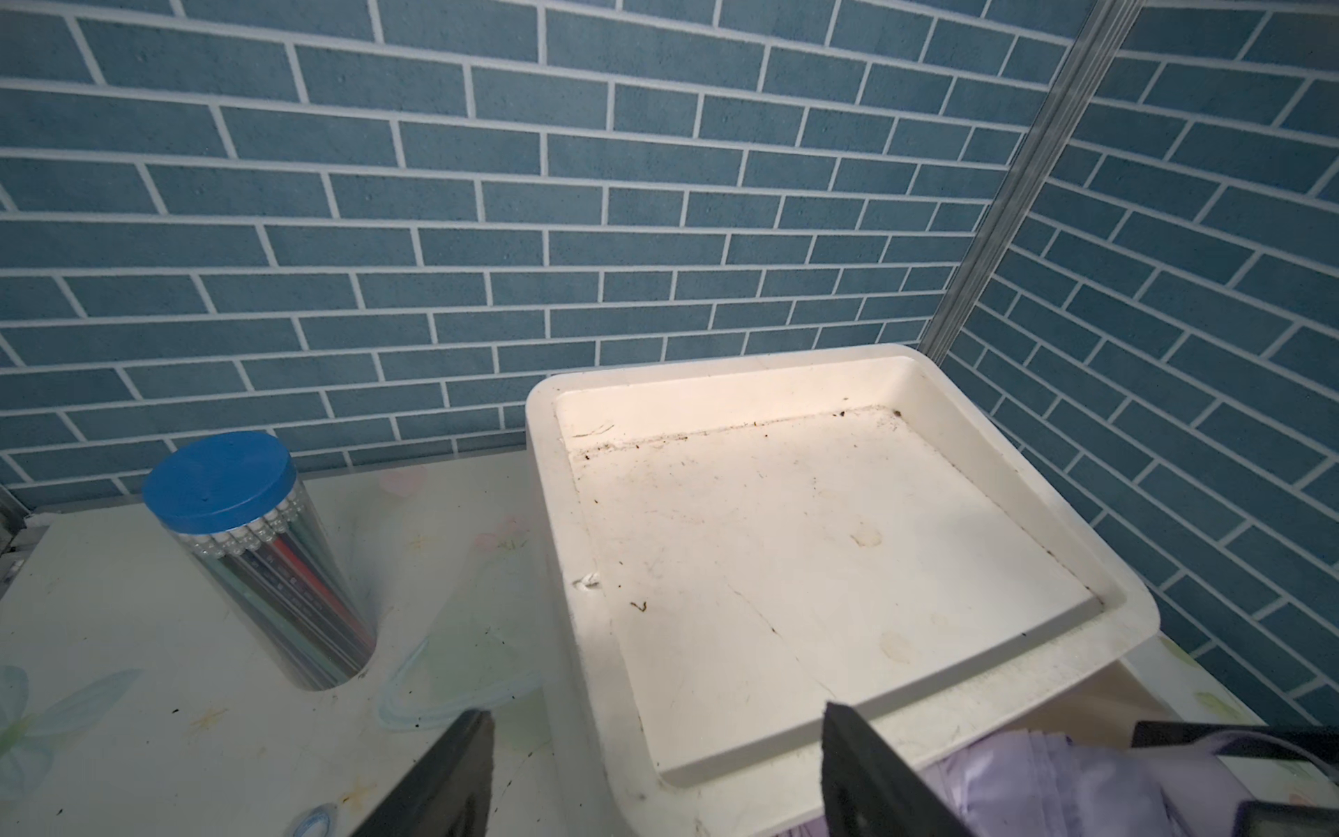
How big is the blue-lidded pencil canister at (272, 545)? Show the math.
Physical span ≈ 20.7 cm
Opposite edges: (189, 445), (368, 661)
Span in the image = √((368 − 189)² + (661 − 445)²) = 281 px
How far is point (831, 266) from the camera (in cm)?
61.9
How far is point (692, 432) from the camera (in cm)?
27.4
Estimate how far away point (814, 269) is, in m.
0.614
